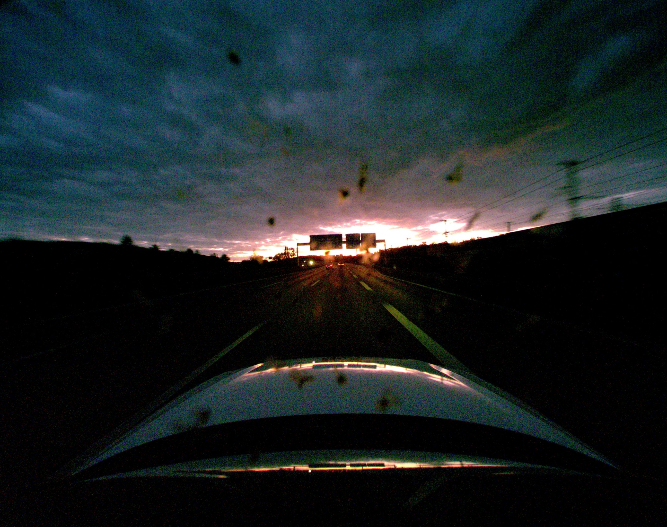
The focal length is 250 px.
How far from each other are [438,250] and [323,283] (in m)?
38.4

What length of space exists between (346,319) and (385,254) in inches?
2497

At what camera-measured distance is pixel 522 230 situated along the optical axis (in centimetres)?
2900

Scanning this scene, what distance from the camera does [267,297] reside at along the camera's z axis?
12119mm

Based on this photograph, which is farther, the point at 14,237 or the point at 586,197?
the point at 14,237

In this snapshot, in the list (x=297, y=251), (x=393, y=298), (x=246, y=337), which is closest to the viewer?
(x=246, y=337)

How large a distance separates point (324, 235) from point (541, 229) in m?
49.6

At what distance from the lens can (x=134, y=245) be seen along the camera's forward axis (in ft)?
186

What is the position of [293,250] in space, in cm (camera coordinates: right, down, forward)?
(-1207, -315, 6816)

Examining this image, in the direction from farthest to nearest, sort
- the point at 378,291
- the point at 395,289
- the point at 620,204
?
1. the point at 620,204
2. the point at 395,289
3. the point at 378,291

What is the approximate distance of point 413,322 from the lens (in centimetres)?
644

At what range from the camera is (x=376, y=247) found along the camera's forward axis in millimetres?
68564

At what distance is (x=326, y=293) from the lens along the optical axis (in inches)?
532

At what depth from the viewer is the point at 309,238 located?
225 ft

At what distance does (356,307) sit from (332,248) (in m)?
60.2

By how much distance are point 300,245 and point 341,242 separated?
1159 cm

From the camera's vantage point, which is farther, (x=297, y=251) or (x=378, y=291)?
(x=297, y=251)

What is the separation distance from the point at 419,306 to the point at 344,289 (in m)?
6.68

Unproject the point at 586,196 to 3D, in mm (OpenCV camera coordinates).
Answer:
(31552, -8198, 31656)

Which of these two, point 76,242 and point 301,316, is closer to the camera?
point 301,316

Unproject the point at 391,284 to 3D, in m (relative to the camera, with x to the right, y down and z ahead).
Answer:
(3.68, 1.56, 17.18)

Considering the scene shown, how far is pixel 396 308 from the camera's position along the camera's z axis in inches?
328

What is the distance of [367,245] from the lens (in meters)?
68.6
